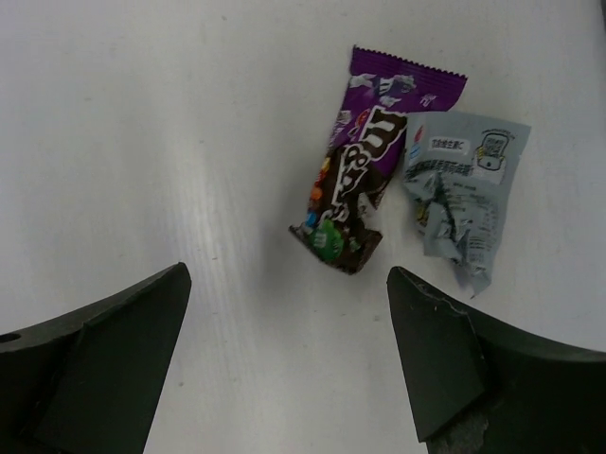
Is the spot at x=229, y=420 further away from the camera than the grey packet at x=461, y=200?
Yes
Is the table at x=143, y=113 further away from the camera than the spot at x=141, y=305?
Yes
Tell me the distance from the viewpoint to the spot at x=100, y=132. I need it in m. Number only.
0.217
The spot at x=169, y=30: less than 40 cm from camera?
Yes
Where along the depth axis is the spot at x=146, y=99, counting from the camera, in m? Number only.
0.215
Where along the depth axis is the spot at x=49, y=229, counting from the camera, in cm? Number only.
22.4
